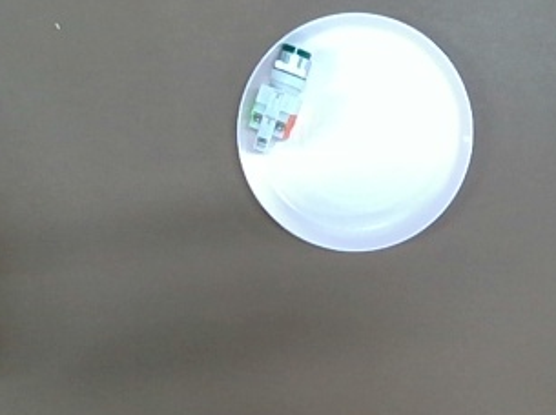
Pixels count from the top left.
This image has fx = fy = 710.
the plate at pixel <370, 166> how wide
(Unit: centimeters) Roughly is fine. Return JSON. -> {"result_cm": 18}
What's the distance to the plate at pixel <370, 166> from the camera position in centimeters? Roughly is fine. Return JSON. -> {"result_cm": 57}
